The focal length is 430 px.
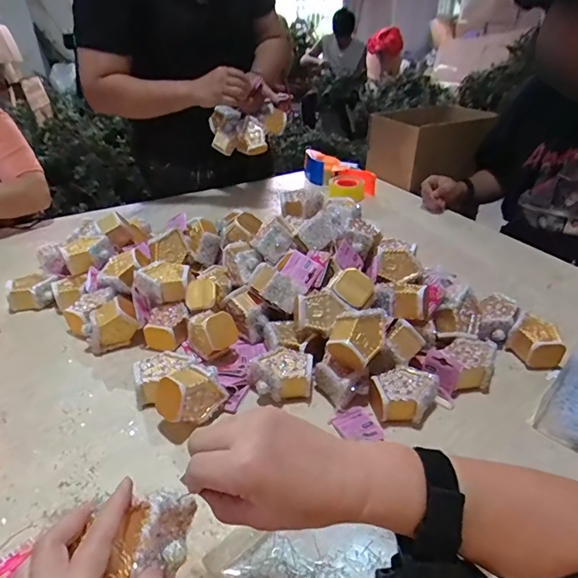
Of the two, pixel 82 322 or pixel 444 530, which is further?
pixel 82 322

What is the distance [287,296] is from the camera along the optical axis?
0.64 meters

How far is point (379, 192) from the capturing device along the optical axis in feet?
3.88

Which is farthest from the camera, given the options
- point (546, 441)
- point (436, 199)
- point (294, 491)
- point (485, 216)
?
point (485, 216)

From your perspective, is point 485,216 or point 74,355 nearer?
point 74,355

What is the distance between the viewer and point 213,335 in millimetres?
609

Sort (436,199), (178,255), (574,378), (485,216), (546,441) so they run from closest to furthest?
1. (546,441)
2. (574,378)
3. (178,255)
4. (436,199)
5. (485,216)

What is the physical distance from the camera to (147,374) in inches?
22.10

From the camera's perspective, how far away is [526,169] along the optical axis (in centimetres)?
105.5

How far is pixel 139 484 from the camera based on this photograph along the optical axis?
482mm

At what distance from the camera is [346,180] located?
1189 millimetres

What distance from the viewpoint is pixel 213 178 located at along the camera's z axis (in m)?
1.25

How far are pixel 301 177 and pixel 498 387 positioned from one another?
89.5cm

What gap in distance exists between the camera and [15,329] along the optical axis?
2.332 ft

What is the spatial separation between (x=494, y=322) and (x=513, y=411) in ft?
0.44

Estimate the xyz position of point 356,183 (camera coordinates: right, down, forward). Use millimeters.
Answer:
(185, -288, 1177)

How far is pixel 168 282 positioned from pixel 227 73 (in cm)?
51.8

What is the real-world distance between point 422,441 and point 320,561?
198mm

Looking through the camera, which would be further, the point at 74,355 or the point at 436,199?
the point at 436,199

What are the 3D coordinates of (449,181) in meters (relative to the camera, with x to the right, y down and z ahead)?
(0.405, -0.270, 1.083)

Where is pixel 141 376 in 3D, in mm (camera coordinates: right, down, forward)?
(-192, 114, 560)

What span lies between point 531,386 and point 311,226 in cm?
40.2

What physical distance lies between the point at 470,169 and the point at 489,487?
1.05 metres
